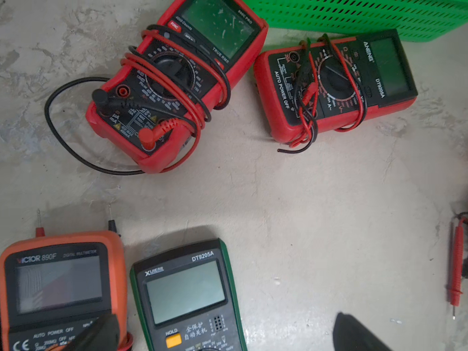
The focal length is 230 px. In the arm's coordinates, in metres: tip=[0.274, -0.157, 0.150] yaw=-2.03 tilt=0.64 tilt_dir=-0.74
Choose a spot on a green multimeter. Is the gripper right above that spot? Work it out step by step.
Green multimeter: pixel (182, 282)
Going straight down, the gripper lands at: (201, 277)
Offset right in the image ≈ -0.017 m
Offset up in the image ≈ -0.003 m
Image right, in the arm's axes = (cos(yaw), sin(yaw)) = (cos(-2.03), sin(-2.03)) = (-0.443, -0.896)
Image up, in the arm's axes = (-sin(yaw), cos(yaw)) = (0.896, -0.443)
Move = offset right * image right + offset up * image up = -0.017 * (-0.443, -0.896) + (-0.003) * (0.896, -0.443) = (0.005, 0.017) m
Goal = tip + move = (0.274, -0.157) + (0.005, 0.017) = (0.279, -0.140) m
Length of the move = sqrt(0.005^2 + 0.017^2) = 0.018 m
Lined up (within 0.02 m)? 0.018 < 0.02, so yes
